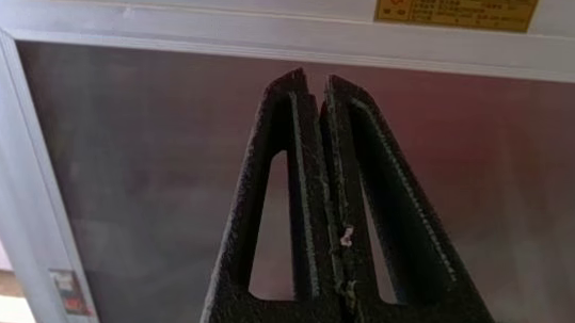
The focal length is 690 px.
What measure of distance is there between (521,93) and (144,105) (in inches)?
10.04

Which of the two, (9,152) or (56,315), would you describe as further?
(56,315)

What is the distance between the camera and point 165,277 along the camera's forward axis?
669 mm

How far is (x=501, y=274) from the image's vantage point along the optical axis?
0.615 metres

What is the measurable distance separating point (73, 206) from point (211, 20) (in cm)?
24.6

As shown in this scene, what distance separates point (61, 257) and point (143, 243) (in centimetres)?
8.8

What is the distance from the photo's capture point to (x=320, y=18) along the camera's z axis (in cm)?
42.0

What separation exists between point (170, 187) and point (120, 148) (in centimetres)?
5.6

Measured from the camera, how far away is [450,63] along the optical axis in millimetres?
437

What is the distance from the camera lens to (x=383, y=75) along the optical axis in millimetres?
449

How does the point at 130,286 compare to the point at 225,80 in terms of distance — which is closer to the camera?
the point at 225,80

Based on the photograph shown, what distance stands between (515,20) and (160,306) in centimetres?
45.9

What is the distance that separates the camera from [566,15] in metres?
0.403

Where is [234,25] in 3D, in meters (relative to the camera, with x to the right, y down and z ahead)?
(-0.033, -0.085, 0.429)

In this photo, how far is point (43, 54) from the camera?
462mm

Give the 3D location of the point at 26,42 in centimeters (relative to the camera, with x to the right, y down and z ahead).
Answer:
(-17.4, -8.0, 45.5)

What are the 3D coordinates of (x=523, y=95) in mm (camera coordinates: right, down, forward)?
(153, -44, 458)

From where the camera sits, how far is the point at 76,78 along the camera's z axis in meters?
0.476

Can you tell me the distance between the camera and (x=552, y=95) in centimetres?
45.6

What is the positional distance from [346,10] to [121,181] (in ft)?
0.818
